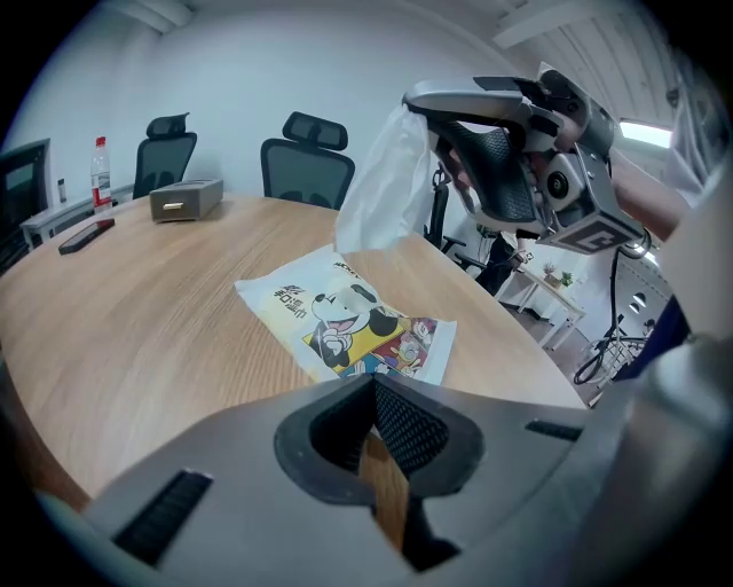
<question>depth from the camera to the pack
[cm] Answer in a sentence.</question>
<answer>I'd estimate 11.4 centimetres.</answer>
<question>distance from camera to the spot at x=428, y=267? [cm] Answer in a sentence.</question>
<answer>I'd estimate 38.9 centimetres.</answer>
